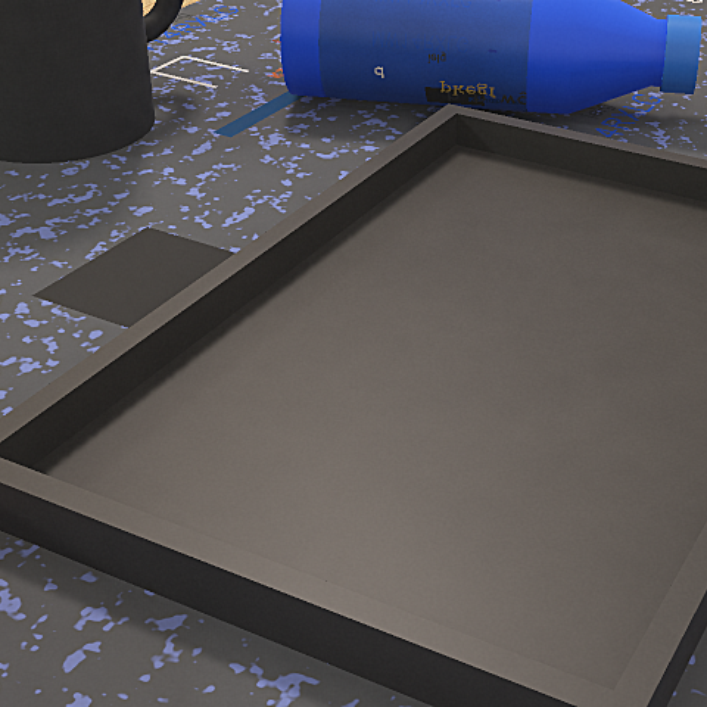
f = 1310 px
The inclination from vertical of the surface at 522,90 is 23°.
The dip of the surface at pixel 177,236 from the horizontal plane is 0°.
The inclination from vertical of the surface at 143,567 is 0°.
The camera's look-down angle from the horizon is 32°.
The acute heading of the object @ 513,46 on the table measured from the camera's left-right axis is 11°.
